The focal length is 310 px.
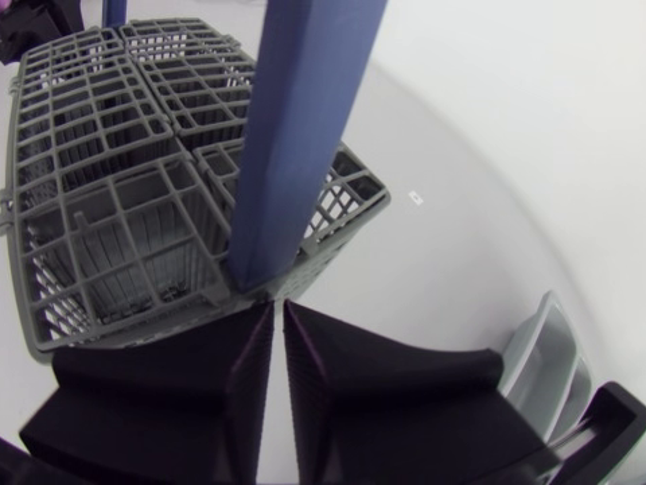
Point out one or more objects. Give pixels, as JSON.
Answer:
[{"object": "organizer", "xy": [551, 364]}, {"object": "handle", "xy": [295, 135]}]

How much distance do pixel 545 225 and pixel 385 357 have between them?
59.4 centimetres

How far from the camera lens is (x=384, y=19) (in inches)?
20.57

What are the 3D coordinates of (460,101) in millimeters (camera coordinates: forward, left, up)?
(504, -275, 263)

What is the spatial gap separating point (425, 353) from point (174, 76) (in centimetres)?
16.9

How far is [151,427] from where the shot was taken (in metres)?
0.030

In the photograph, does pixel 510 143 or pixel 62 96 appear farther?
pixel 510 143

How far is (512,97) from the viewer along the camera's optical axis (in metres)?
0.427

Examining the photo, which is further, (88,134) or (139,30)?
(139,30)

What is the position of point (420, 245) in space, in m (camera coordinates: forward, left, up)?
(0.309, -0.102, -0.004)

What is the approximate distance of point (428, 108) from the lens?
1.810ft

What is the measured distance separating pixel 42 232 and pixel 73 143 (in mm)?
37

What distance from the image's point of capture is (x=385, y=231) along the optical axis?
30.1 centimetres

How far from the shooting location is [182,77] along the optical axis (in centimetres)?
13.8

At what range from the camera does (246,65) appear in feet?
0.521

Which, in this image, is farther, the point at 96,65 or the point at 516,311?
the point at 516,311

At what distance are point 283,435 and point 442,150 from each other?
0.454m

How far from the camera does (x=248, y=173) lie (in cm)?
6.5
